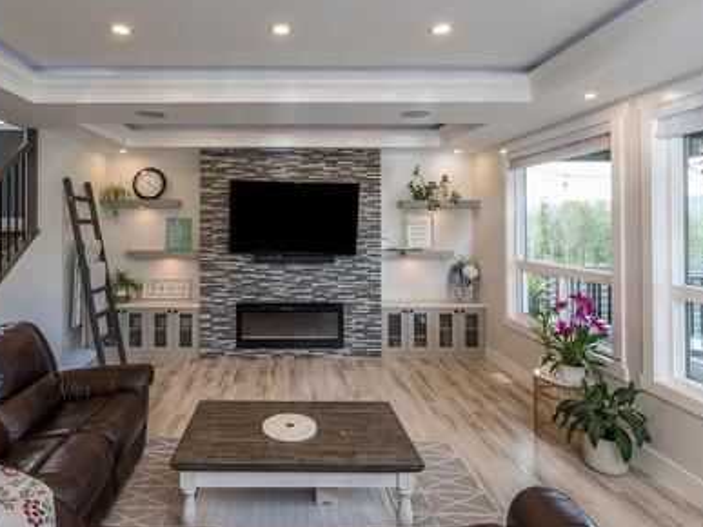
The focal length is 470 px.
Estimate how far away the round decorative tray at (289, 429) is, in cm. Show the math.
Endpoints: (261, 427), (317, 427)
Physical size ≈ 31.9 cm
Size in the image = 317 - 261 = 56 px
Distance from the camera = focal length × physical size / size in the image = 470 × 31.9 / 56 = 267.7 cm
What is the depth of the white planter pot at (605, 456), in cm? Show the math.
Endpoints: (584, 462), (627, 462)
Physical size ≈ 27.4 cm
Size in the image = 627 - 584 = 43 px
Distance from the camera = focal length × physical size / size in the image = 470 × 27.4 / 43 = 299.5 cm
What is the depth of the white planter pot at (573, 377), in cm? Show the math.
Endpoints: (557, 373), (585, 373)
Physical size ≈ 20.6 cm
Size in the image = 585 - 557 = 28 px
Distance from the camera = focal length × physical size / size in the image = 470 × 20.6 / 28 = 345.8 cm
